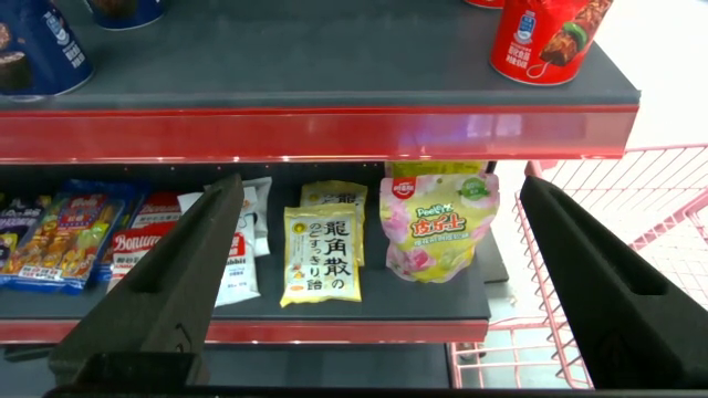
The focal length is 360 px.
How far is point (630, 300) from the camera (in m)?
0.077
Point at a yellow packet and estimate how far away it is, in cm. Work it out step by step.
Location: (321, 226)
Opposite edges: (315, 206), (320, 301)
Size in the image = sqrt((320 - 315)^2 + (301 - 206)^2) = 95 px
Actual size: about 17.7 cm
Depth = focal length * actual size / size in the image = 360 * 17.7 / 95 = 67.1 cm
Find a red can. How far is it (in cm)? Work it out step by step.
Location: (547, 31)
Opposite edges: (495, 42), (591, 42)
Size in the image = 591 - 495 = 96 px
Actual size: about 6.8 cm
Depth = focal length * actual size / size in the image = 360 * 6.8 / 96 = 25.5 cm
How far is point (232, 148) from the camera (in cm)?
27.2
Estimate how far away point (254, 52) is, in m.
0.310
